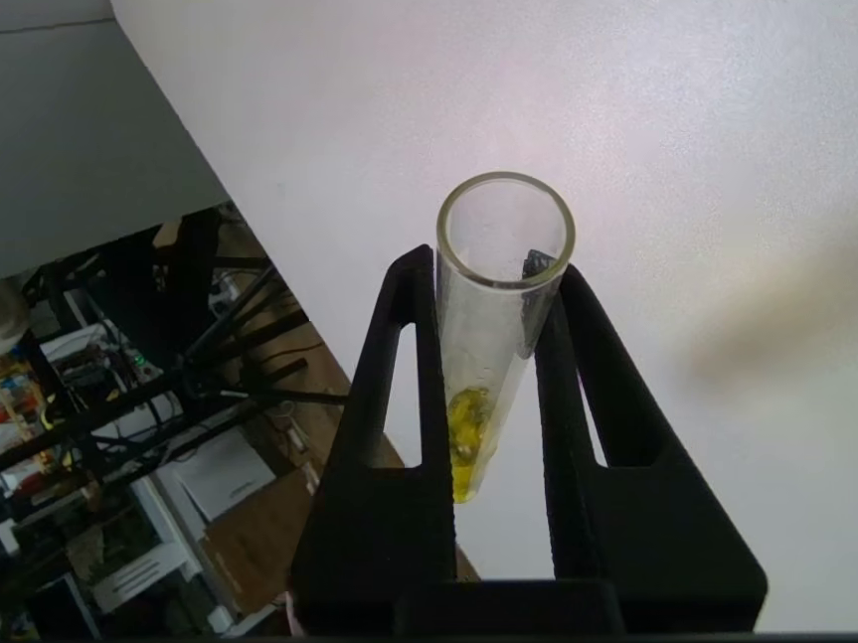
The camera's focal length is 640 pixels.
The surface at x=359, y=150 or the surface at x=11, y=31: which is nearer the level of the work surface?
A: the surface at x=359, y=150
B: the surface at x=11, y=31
A: the surface at x=359, y=150
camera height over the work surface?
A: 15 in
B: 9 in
B: 9 in
